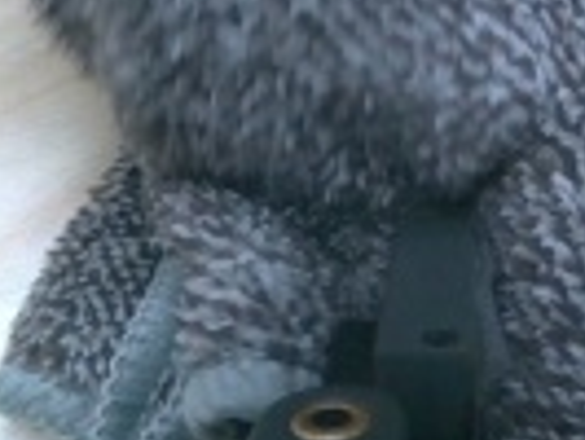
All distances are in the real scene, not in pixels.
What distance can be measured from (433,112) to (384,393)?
0.025 m

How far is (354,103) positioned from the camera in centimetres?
8.1

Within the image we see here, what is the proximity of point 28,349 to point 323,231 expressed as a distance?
3.2 centimetres

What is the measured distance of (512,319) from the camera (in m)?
0.077

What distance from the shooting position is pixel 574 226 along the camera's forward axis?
7.7cm

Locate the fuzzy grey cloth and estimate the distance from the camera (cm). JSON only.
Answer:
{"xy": [415, 55], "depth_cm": 7.9}

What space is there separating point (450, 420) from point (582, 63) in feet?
0.111

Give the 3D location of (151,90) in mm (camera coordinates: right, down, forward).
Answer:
(-12, -11, 85)

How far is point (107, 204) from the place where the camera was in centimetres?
10.2

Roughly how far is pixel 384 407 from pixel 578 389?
0.063 ft

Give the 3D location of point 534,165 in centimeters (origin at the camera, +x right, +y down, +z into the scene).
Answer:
(2.1, -0.5, 7.9)

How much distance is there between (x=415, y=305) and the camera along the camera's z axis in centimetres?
7.2

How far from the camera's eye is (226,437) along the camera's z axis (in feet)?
0.278

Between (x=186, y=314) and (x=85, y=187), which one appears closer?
(x=186, y=314)

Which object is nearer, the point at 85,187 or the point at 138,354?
the point at 138,354

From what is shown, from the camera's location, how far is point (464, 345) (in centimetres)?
6.7

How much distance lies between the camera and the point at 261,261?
0.084 metres
